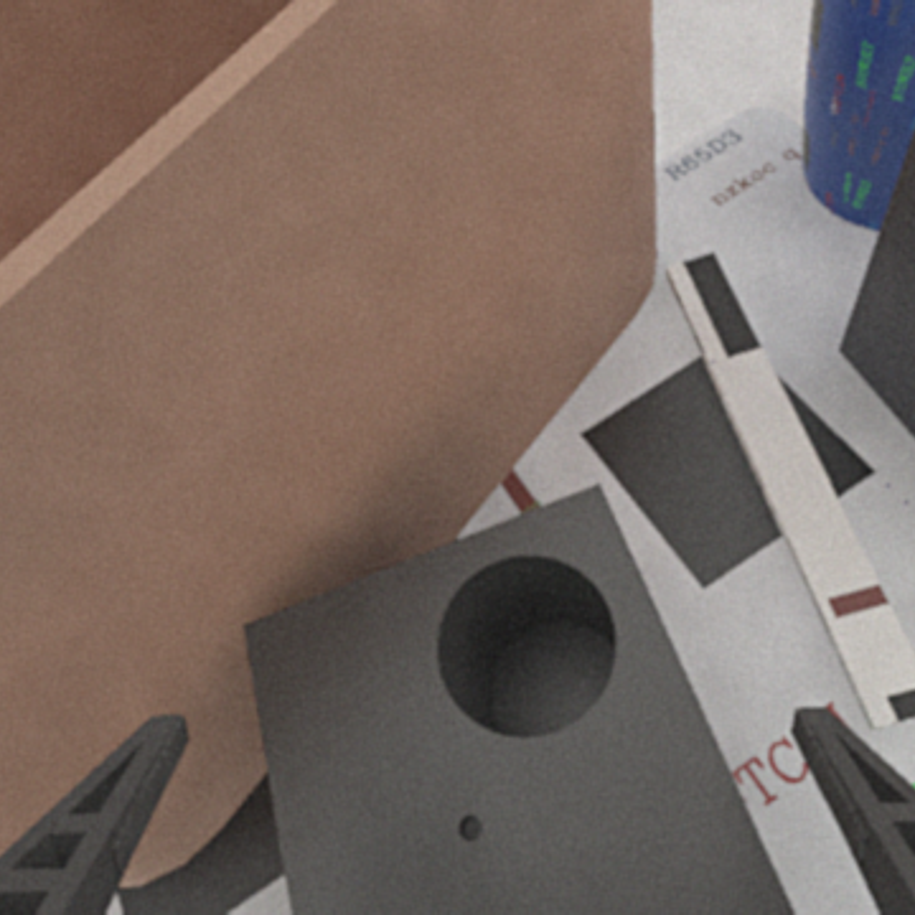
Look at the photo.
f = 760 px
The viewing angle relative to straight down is 30 deg.
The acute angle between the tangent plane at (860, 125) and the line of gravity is 4 deg.
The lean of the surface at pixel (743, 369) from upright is 90 deg.
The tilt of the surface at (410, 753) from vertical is 90 deg.
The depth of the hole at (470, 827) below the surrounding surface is 6 mm.
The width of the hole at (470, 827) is 5 mm.
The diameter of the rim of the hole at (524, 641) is 42 mm.
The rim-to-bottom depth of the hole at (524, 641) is 65 mm.
